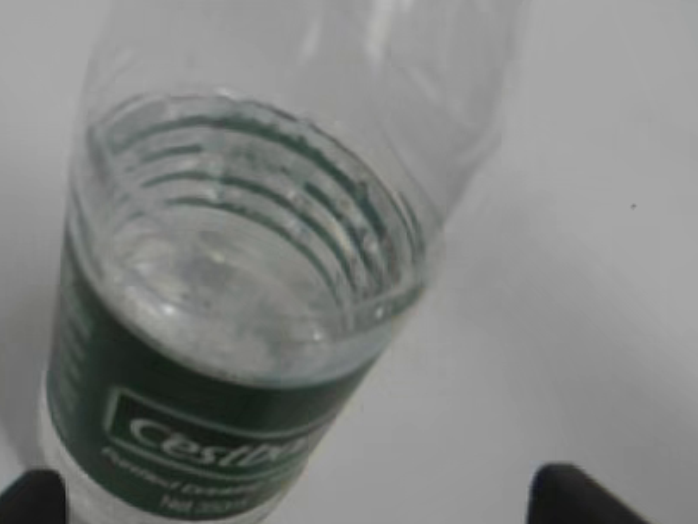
> Please tell me the depth of the surface at column 626, row 433 as seen from the camera. Use metres.
0.235
> Estimate how far from the lens the surface at column 669, row 87 is. Use metres.
0.364
> Is the surface at column 690, row 112 or is the surface at column 87, row 467 the farther one from the camera?
surface at column 690, row 112
> How much larger is the depth of the surface at column 667, row 352 than that of the surface at column 223, row 523 in metres?
0.115
> Find the depth of the surface at column 657, row 490. Use metres.
0.228
> Tell me how far it is between the surface at column 657, row 490 and the surface at column 667, row 352. Use metres.
0.051
